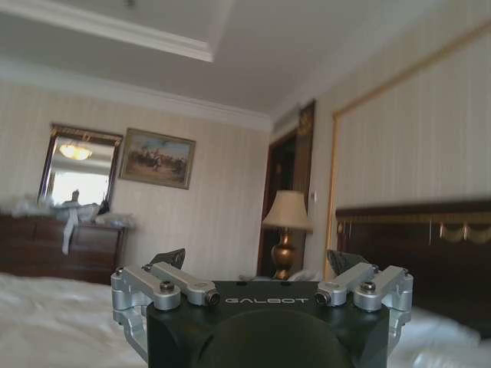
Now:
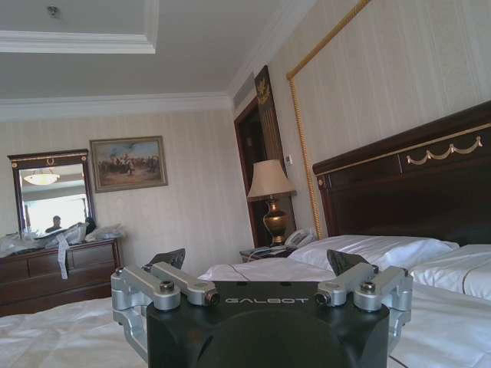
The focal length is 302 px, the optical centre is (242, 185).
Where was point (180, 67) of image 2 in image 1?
[231, 81]
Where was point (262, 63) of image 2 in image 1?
[311, 96]
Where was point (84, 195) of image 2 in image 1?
[107, 178]
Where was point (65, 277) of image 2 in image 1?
[65, 251]
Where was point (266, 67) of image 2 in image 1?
[314, 101]
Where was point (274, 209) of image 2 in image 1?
[285, 242]
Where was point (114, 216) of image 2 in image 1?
[129, 206]
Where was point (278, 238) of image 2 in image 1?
[282, 272]
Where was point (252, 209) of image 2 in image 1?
[263, 236]
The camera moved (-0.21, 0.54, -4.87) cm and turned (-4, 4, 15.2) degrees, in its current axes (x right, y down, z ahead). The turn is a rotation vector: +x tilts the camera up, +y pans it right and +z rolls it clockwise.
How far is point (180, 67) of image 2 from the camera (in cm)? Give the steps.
Same point in image 1: (231, 81)
Lens distortion: small
Corrected for the turn = (231, 81) rotated by (4, -4, -15.2) degrees = (179, 66)
Disparity in x = 179 − 180 = -1 px, too small to triangulate
Depth by eye ≈ 311.9 cm
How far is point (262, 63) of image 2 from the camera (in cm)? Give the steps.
Same point in image 1: (311, 96)
Lens distortion: small
Corrected for the turn = (311, 96) rotated by (4, -4, -15.2) degrees = (262, 61)
Disparity in y = 61 − 63 = -2 px, too small to triangulate
Depth by eye ≈ 293.8 cm
